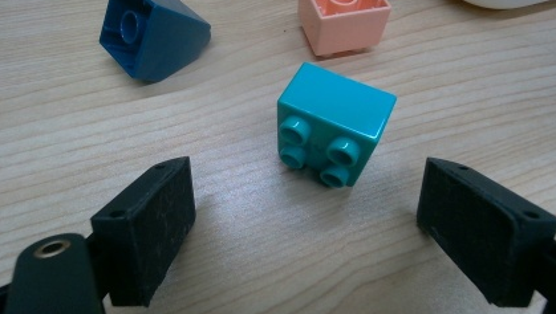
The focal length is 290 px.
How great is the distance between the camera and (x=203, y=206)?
105 millimetres

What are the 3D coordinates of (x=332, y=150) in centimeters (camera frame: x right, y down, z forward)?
(1.6, -0.2, 8.5)

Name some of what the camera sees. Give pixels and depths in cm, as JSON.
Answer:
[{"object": "dark blue wedge", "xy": [153, 35], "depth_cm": 11.6}, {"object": "teal brick", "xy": [336, 123], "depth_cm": 8.3}, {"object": "salmon brick", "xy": [343, 21], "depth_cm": 12.0}]

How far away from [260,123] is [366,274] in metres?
0.070

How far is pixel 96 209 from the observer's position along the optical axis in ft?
0.342

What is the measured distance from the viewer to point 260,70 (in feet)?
0.446

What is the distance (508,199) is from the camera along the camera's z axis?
0.200ft

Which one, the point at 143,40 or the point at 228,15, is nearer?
the point at 143,40

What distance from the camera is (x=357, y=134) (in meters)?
0.082

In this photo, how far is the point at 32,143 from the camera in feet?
0.386

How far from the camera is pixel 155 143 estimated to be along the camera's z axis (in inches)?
4.62

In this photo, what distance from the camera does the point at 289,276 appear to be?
9.3 cm

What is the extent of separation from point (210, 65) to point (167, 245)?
9.4 centimetres

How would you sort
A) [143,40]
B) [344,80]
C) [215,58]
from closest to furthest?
[344,80] → [143,40] → [215,58]

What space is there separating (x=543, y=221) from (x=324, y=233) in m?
0.059

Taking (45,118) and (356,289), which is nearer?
(356,289)

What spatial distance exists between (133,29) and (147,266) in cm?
10.5

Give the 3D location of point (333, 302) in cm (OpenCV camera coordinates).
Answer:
(1.7, 4.6, 8.9)
